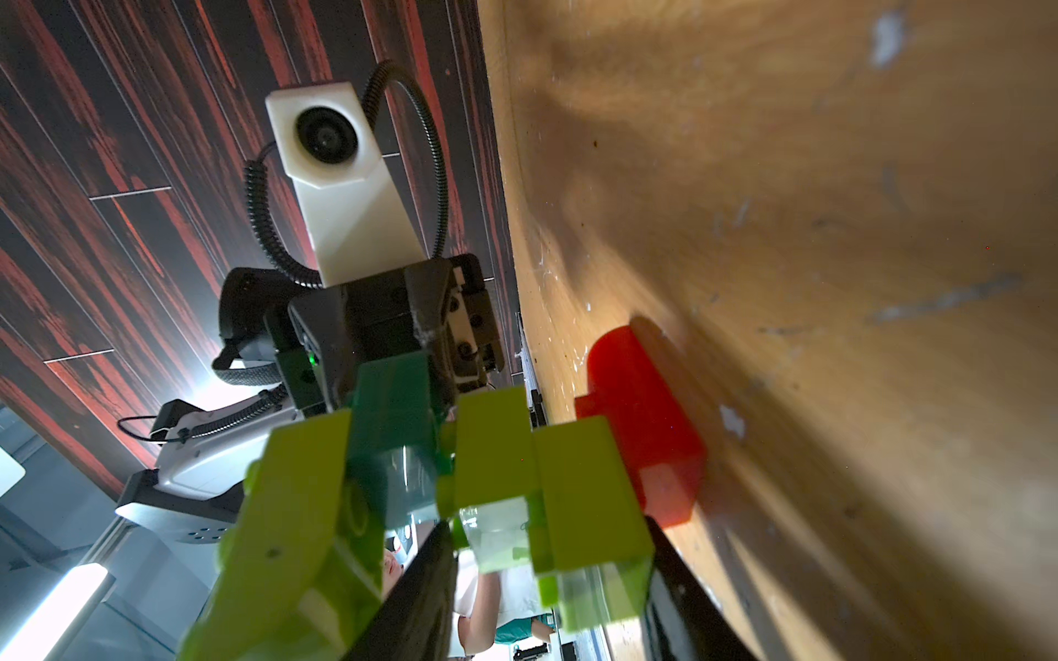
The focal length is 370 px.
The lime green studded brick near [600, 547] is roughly 1.9 centimeters across.
